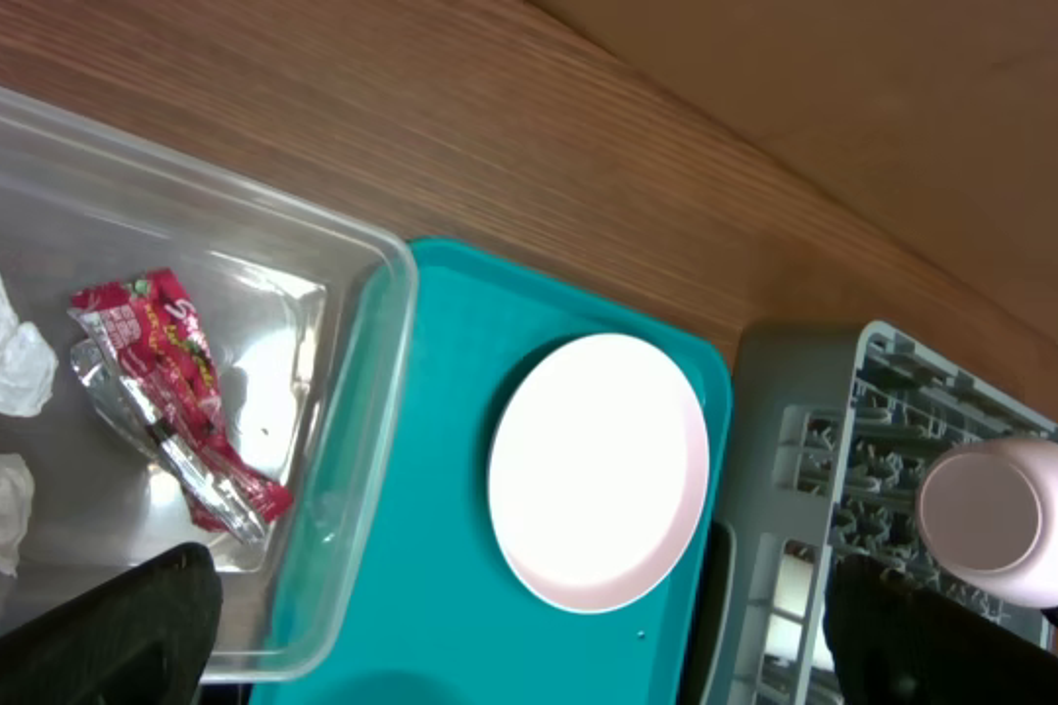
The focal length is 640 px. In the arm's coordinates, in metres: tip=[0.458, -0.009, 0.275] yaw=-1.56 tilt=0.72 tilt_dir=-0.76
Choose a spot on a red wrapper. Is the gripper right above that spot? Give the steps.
Red wrapper: pixel (151, 331)
Going straight down, the gripper lands at: (243, 430)
Error right in the image ≈ -0.043 m
Error up in the image ≈ 0.048 m
Image right, in the arm's axes = (cos(yaw), sin(yaw)) = (cos(-1.56), sin(-1.56)) = (0.011, -1.000)
Image up, in the arm's axes = (-sin(yaw), cos(yaw)) = (1.000, 0.011)
Move = error right × image right + error up × image up = -0.043 × (0.011, -1.000) + 0.048 × (1.000, 0.011) = (0.048, 0.044) m
Goal = tip + move = (0.458, -0.009) + (0.048, 0.044) = (0.506, 0.035) m
Length of the move = √(0.048² + 0.044²) = 0.065 m
Lined up (within 0.02 m)? 0.065 ≥ 0.02, so no
